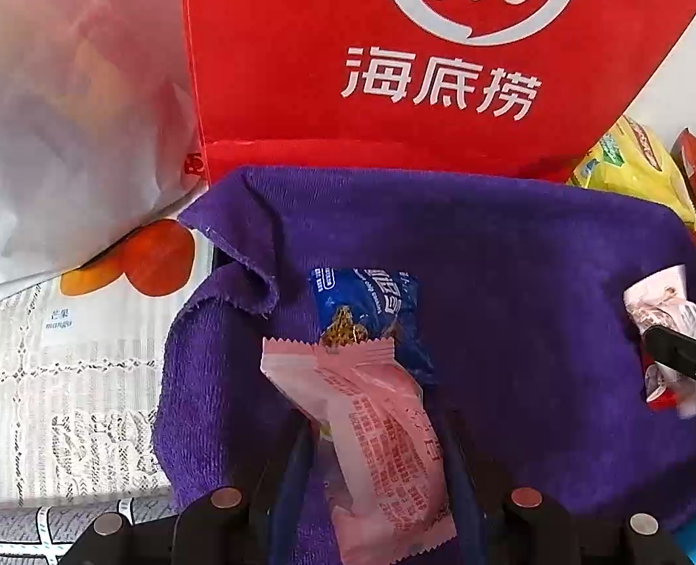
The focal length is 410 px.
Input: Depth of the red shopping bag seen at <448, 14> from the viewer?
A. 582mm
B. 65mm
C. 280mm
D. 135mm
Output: D.
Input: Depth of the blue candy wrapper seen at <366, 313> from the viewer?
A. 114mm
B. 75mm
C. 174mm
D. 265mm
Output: C.
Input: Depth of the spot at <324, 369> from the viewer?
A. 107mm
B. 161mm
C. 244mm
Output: A.
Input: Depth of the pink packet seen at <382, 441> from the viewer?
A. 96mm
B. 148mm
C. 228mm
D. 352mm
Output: A.
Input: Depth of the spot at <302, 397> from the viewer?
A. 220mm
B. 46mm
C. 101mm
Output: C.
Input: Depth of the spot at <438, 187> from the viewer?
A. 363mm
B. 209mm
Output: B.
